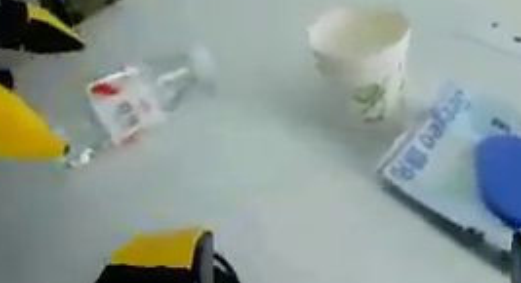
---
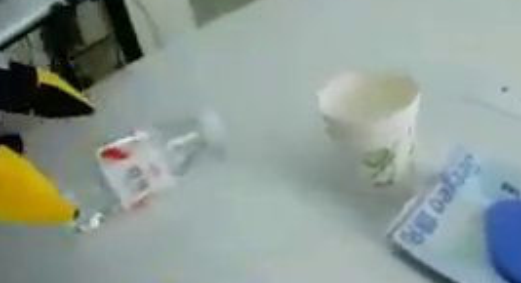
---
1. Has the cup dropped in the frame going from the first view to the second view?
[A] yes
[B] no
A
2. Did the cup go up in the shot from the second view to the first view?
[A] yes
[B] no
A
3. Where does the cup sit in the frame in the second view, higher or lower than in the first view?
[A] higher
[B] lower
B
